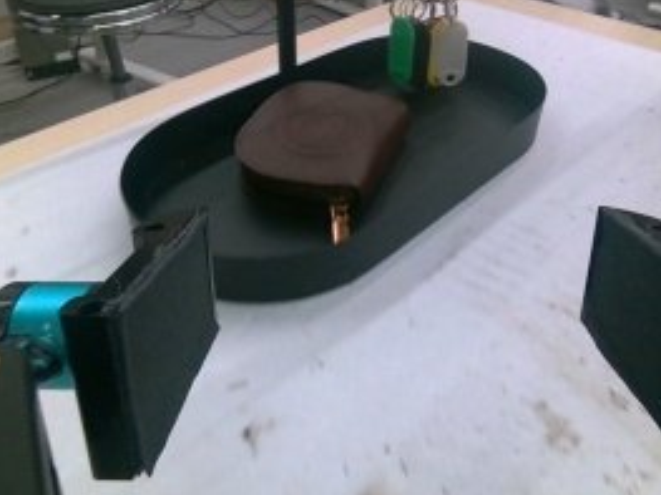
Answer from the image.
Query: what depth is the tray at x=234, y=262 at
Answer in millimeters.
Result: In camera coordinates, the tray at x=234, y=262 has a depth of 238 millimeters.
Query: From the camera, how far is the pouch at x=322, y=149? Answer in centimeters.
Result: Along the camera's viewing axis, the pouch at x=322, y=149 is 30.3 centimeters out.
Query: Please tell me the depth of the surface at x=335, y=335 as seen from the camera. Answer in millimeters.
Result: The distance between the lens and the surface at x=335, y=335 is 242 millimeters.
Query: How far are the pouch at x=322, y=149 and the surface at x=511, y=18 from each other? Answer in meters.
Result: The Euclidean distance from the pouch at x=322, y=149 to the surface at x=511, y=18 measures 0.346 meters.
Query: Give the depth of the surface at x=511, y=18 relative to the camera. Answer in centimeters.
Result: The surface at x=511, y=18 appears at a camera distance of 53.5 centimeters.
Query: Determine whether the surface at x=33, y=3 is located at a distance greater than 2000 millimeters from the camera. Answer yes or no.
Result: no
